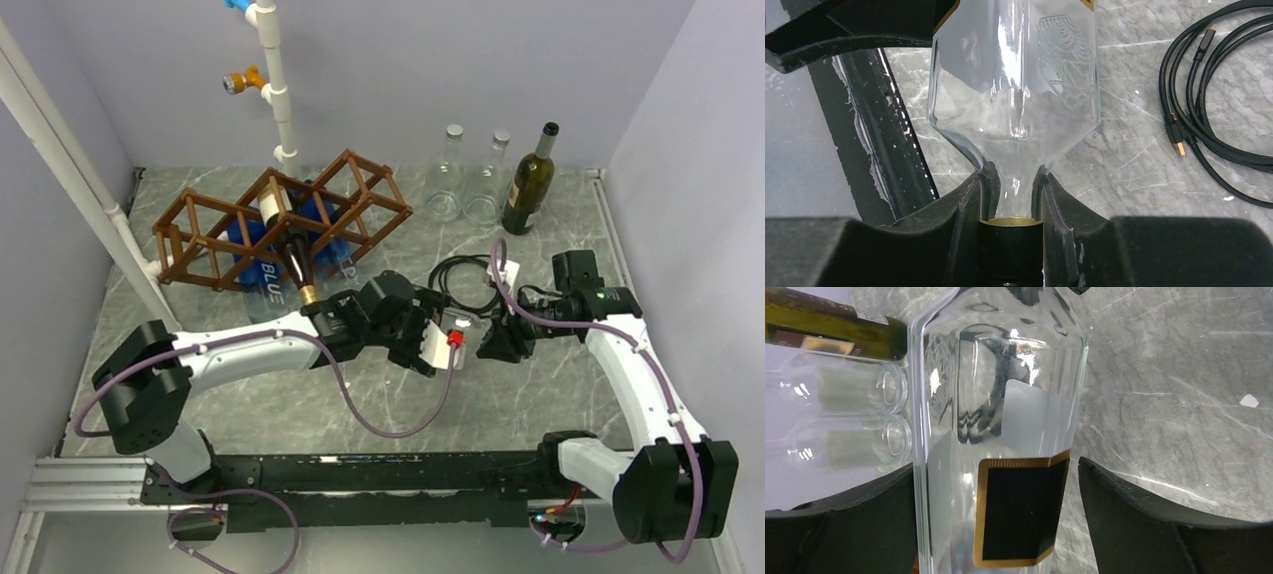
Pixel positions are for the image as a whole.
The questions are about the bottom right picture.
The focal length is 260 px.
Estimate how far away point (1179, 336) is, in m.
0.208
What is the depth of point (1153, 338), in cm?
22.0
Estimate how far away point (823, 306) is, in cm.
34.9
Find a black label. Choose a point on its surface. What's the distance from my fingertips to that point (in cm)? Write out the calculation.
Where the fingertips would meet: at (1007, 462), depth ≈ 14.9 cm
Black label: at (1019, 511), depth ≈ 10.0 cm
Ahead = object depth - fingertip depth = 10.0 - 14.9 = -4.9 cm
Right of the fingertips ≈ 0.6 cm
Down from the fingertips ≈ 1.3 cm
Total distance = √(ahead² + right² + down²) = √((-4.9)² + 0.6² + 1.3²) = 5.1 cm
